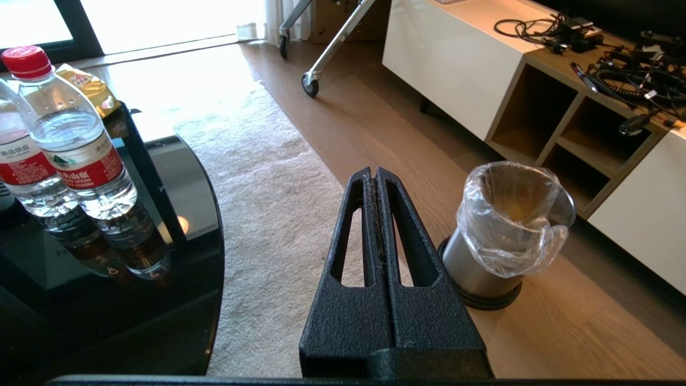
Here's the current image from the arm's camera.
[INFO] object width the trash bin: 20.4 centimeters.
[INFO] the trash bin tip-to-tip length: 36.7 centimeters.
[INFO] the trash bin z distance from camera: 67.1 centimeters.
